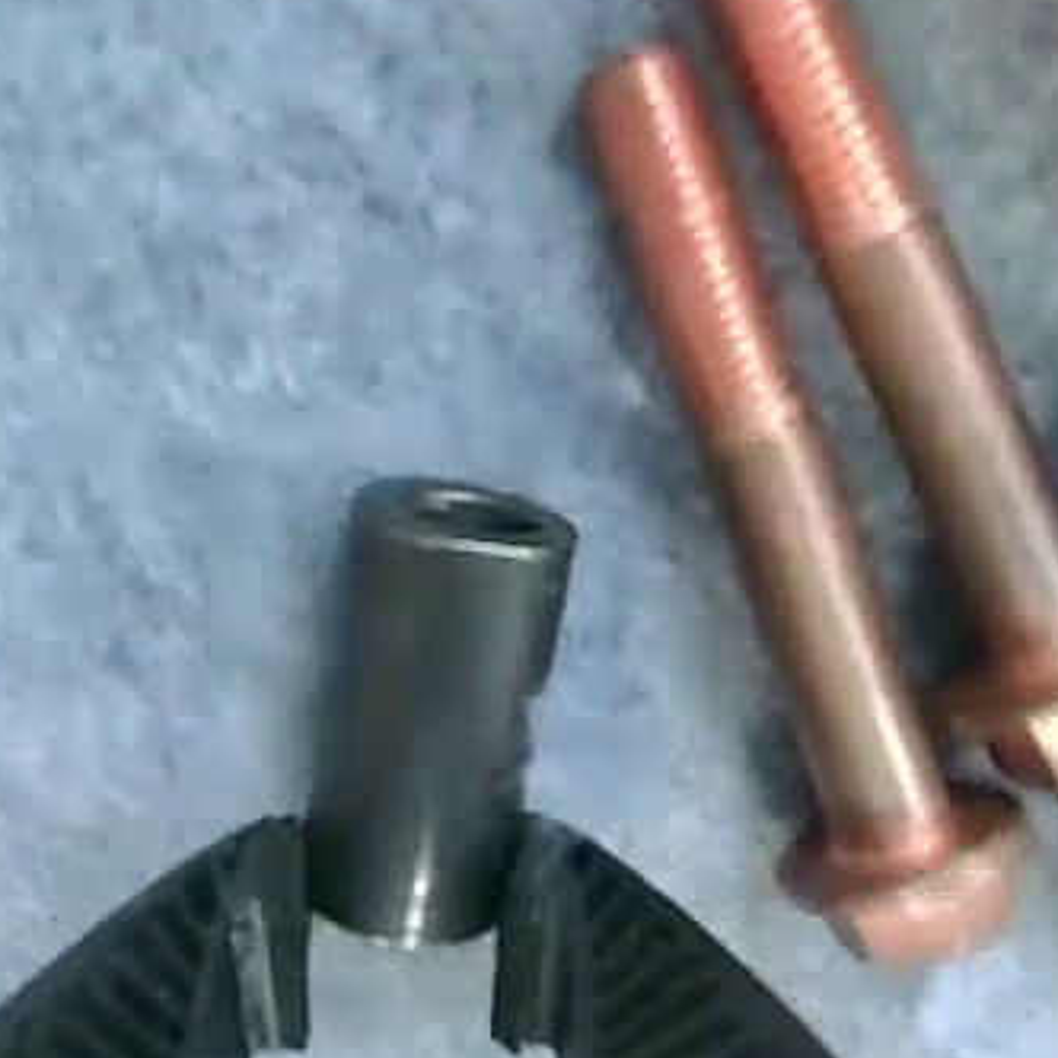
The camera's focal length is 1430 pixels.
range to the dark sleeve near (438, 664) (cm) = 10.8
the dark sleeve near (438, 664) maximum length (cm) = 3.7
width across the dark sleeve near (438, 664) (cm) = 1.6
